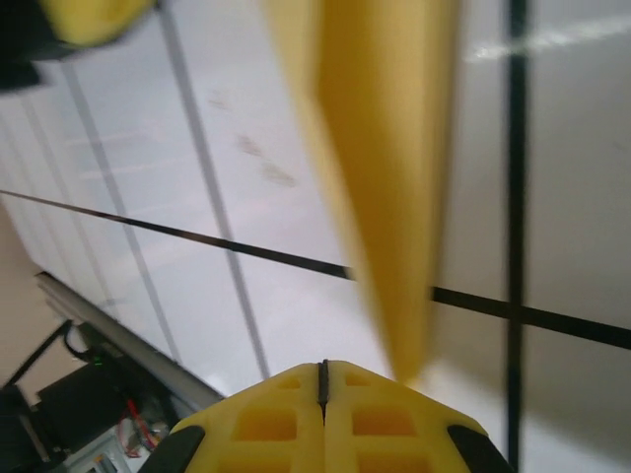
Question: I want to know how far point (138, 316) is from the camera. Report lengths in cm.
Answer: Estimated at 27.1 cm.

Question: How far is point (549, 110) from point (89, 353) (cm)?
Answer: That's roughly 44.9 cm.

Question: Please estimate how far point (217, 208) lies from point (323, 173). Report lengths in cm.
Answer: About 5.7 cm apart.

